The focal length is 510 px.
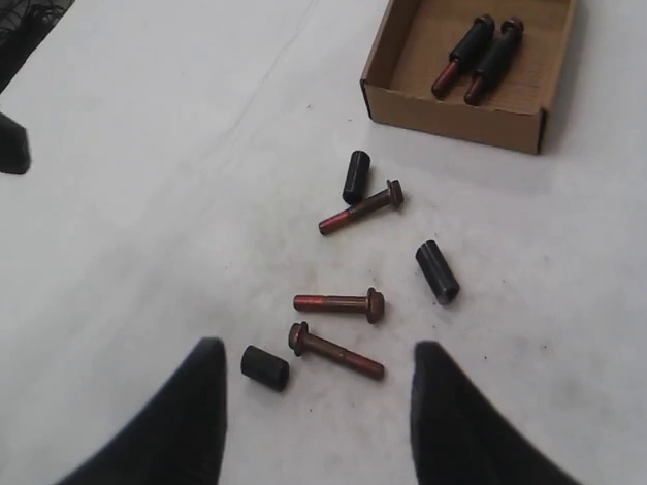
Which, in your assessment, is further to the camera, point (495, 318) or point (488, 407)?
point (495, 318)

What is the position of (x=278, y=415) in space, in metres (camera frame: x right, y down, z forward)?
(-0.028, 0.106, 0.319)

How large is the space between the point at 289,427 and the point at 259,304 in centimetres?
8.5

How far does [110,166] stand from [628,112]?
0.416 m

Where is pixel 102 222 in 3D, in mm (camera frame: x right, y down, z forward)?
(-191, -18, 447)

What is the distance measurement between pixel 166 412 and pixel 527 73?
1.158ft

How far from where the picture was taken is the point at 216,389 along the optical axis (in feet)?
0.350

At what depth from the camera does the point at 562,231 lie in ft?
0.975

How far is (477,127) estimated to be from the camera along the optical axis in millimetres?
330

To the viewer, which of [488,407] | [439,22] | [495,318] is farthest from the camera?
[439,22]

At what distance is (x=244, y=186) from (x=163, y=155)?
0.098 m

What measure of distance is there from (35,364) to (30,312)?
0.048 m

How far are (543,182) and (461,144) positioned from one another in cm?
6.0

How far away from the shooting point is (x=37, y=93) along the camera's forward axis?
0.553 meters

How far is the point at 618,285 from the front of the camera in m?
0.275

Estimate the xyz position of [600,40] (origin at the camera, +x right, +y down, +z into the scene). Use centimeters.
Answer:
(18.7, -13.7, 34.0)

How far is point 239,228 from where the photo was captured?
39.4 cm

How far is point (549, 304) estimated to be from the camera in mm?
286

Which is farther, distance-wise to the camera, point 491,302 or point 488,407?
point 491,302

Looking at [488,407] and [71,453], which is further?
[71,453]

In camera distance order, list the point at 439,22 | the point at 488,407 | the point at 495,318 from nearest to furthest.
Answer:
the point at 488,407
the point at 495,318
the point at 439,22

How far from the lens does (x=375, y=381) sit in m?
0.305

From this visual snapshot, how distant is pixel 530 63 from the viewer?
0.362m
